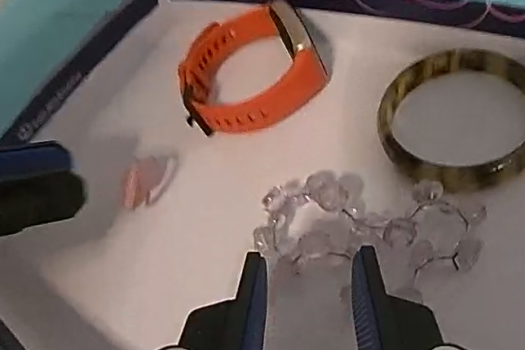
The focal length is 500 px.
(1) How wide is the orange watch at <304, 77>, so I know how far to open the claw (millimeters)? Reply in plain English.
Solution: The width of the orange watch at <304, 77> is 60 mm.
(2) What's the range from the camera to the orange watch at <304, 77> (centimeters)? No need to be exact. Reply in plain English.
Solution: The distance from the camera to the orange watch at <304, 77> is 20 cm.
